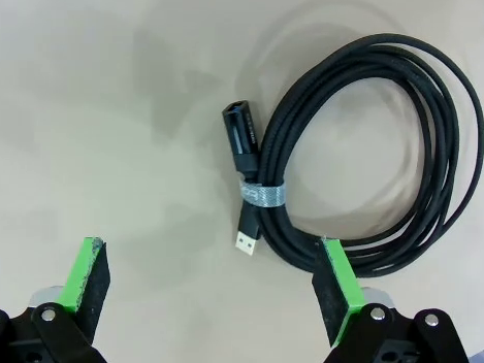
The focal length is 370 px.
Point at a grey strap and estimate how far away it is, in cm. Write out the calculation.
Location: (259, 196)
Edges: (241, 193), (285, 196)
Apparent size = sqrt((285 - 241)^2 + (196 - 193)^2) = 44 px
Real size ≈ 2.2 cm
Depth = focal length * real size / apparent size = 370 * 2.2 / 44 = 18.5 cm
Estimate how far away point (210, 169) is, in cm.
19.6
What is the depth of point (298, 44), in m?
0.175
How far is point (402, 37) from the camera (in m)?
0.151
